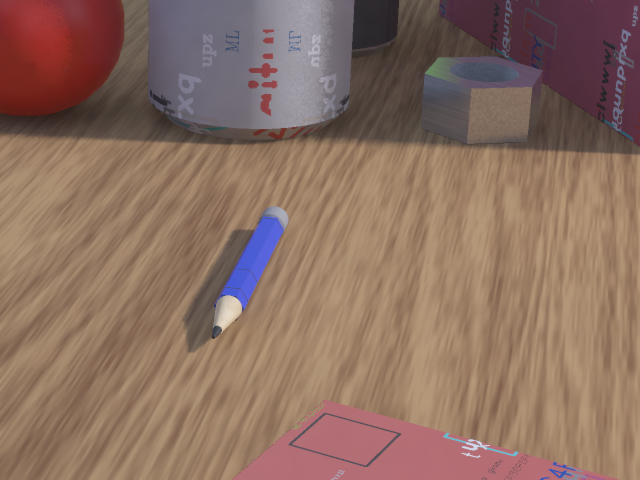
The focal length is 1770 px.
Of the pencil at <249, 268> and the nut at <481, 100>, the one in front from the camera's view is the pencil.
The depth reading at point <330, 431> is 35.3 cm.
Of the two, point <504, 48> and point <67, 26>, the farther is point <504, 48>.
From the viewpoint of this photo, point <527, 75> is 62.6 cm away.
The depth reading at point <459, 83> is 61.3 cm.
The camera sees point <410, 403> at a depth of 42.9 cm.
